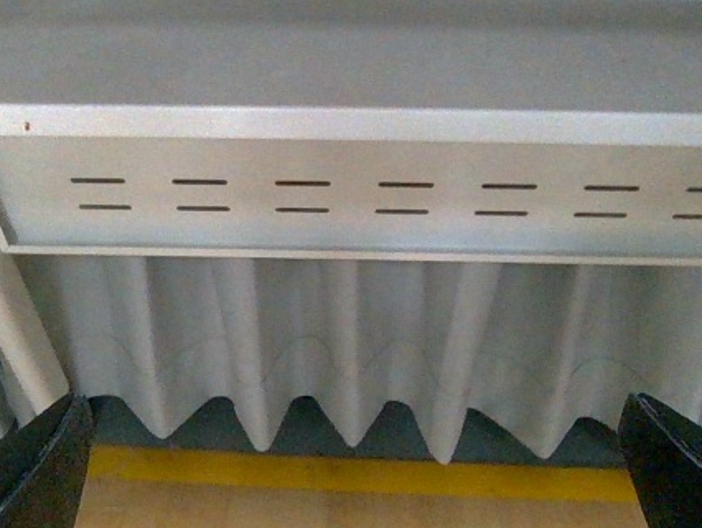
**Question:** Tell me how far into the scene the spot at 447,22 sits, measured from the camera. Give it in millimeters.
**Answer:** About 496 mm

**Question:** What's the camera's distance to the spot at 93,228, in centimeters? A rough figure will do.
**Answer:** About 56 cm

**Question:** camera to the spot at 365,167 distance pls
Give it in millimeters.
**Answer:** About 550 mm

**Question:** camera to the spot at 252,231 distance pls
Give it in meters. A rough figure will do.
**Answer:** About 0.59 m

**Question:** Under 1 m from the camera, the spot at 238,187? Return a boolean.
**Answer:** True

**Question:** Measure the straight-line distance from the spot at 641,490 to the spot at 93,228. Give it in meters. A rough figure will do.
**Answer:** About 0.54 m

